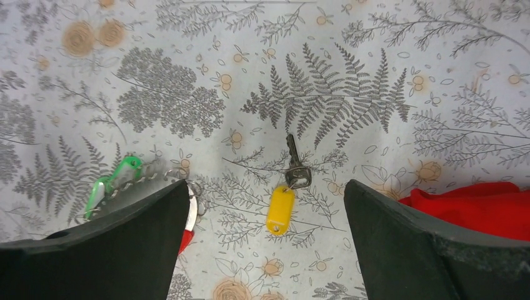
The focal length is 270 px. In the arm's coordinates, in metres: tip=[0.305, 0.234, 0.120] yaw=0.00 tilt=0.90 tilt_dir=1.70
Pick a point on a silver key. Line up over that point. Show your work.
Silver key: pixel (299, 172)
Where the gripper would land: (286, 174)
Gap right in the picture ~ 0.013 m
Gap up in the picture ~ 0.002 m
Picture right, in the arm's axes = (cos(yaw), sin(yaw)) = (cos(0.00), sin(0.00)) = (1.000, 0.000)
Picture up, in the arm's axes = (-sin(yaw), cos(yaw)) = (0.000, 1.000)
Move = gap right * picture right + gap up * picture up = 0.013 * (1.000, 0.000) + 0.002 * (0.000, 1.000) = (0.013, 0.002) m
Goal = tip + move = (0.305, 0.234) + (0.013, 0.002) = (0.318, 0.236) m
Distance to move = sqrt(0.013**2 + 0.002**2) = 0.013 m
Already lined up (within 0.02 m)? 0.013 < 0.02, so yes
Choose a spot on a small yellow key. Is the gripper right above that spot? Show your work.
Small yellow key: pixel (282, 199)
Where the gripper would land: (286, 174)
Gap right in the picture ~ -0.004 m
Gap up in the picture ~ -0.024 m
Picture right, in the arm's axes = (cos(yaw), sin(yaw)) = (cos(0.00), sin(0.00)) = (1.000, 0.000)
Picture up, in the arm's axes = (-sin(yaw), cos(yaw)) = (0.000, 1.000)
Move = gap right * picture right + gap up * picture up = -0.004 * (1.000, 0.000) + (-0.024) * (0.000, 1.000) = (-0.004, -0.024) m
Goal = tip + move = (0.305, 0.234) + (-0.004, -0.024) = (0.301, 0.210) m
Distance to move = sqrt((-0.004)**2 + (-0.024)**2) = 0.024 m
Lined up (within 0.02 m)? 0.024 >= 0.02, so no
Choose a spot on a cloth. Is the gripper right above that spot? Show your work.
Cloth: pixel (486, 207)
Where the gripper would land: (286, 174)
Gap right in the picture ~ 0.149 m
Gap up in the picture ~ -0.021 m
Picture right, in the arm's axes = (cos(yaw), sin(yaw)) = (cos(0.00), sin(0.00)) = (1.000, 0.000)
Picture up, in the arm's axes = (-sin(yaw), cos(yaw)) = (0.000, 1.000)
Move = gap right * picture right + gap up * picture up = 0.149 * (1.000, 0.000) + (-0.021) * (0.000, 1.000) = (0.149, -0.021) m
Goal = tip + move = (0.305, 0.234) + (0.149, -0.021) = (0.454, 0.213) m
Distance to move = sqrt(0.149**2 + (-0.021)**2) = 0.150 m
Lined up (within 0.02 m)? 0.150 >= 0.02, so no
